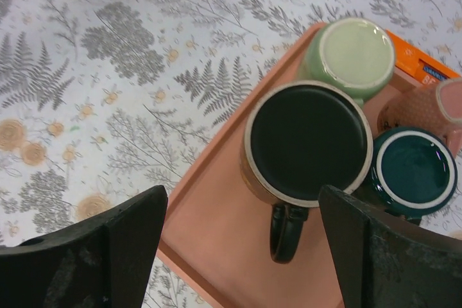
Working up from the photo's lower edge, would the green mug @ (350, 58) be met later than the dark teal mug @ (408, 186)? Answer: yes
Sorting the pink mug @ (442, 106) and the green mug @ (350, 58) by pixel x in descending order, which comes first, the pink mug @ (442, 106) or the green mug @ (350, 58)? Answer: the pink mug
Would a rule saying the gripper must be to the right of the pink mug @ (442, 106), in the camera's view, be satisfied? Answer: no
